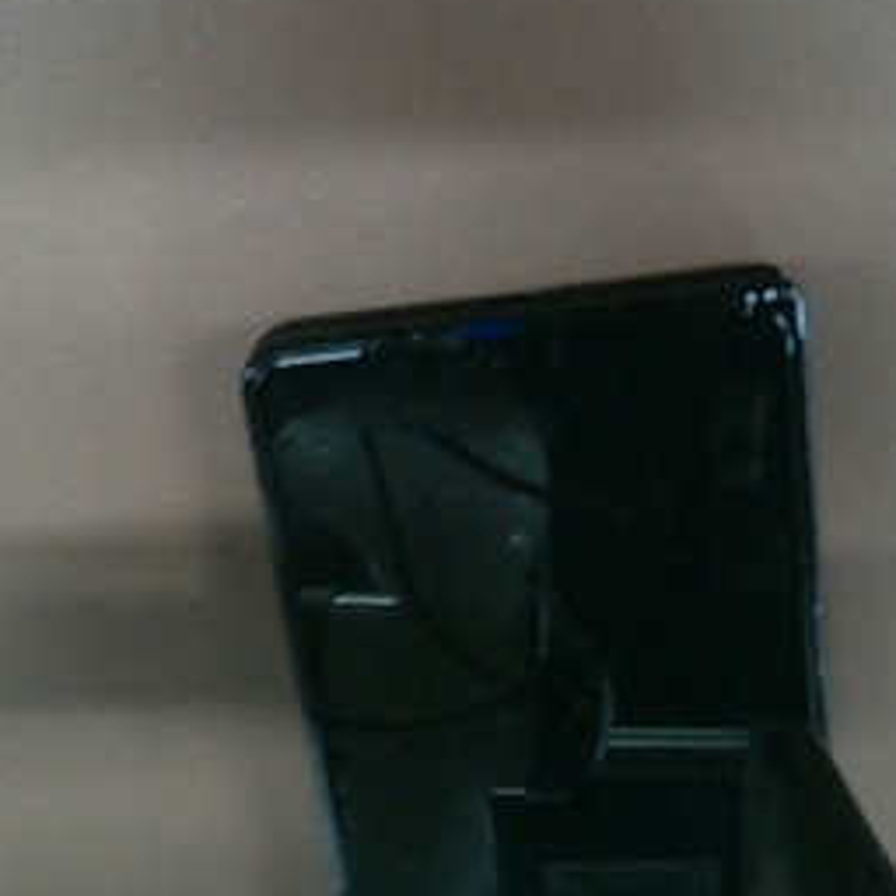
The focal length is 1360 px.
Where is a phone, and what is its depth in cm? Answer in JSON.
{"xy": [537, 498], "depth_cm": 17.3}
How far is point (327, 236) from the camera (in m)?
0.17
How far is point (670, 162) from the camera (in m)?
0.17
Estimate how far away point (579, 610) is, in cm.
17.6
